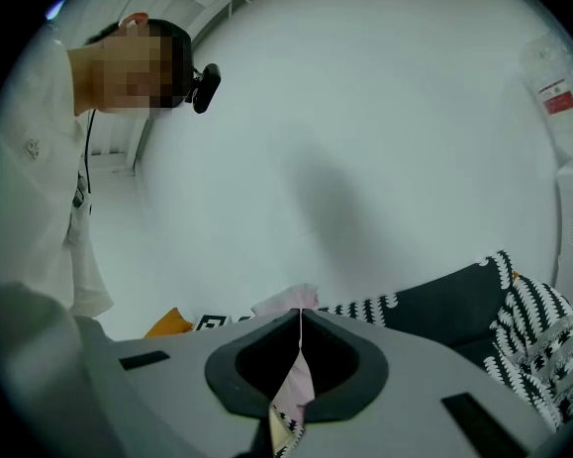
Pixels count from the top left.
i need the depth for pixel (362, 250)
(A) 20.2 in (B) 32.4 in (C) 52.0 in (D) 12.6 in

(A) 20.2 in

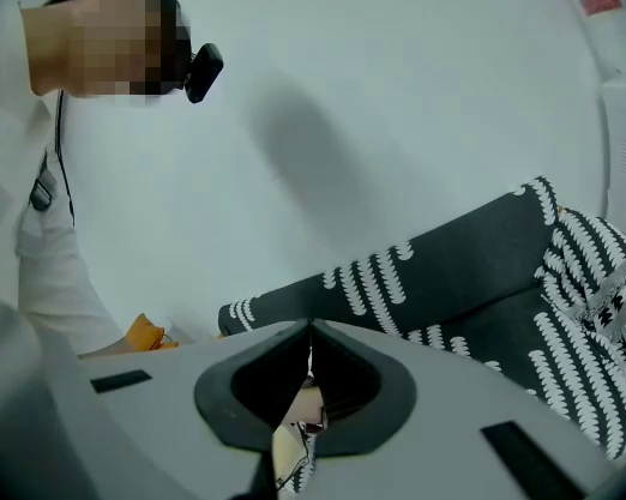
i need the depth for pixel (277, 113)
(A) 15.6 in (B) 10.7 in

(A) 15.6 in

